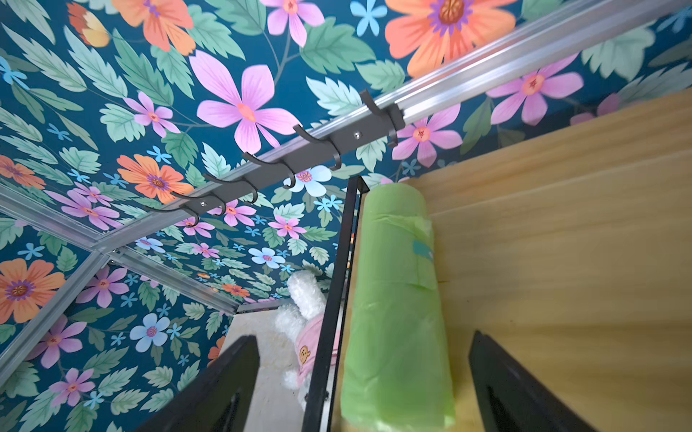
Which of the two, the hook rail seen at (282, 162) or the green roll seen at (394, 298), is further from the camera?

The hook rail

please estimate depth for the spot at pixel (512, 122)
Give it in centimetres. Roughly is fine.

Roughly 29 cm

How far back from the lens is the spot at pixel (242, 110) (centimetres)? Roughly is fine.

Roughly 31 cm

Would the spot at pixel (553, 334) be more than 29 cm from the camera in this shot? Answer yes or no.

No

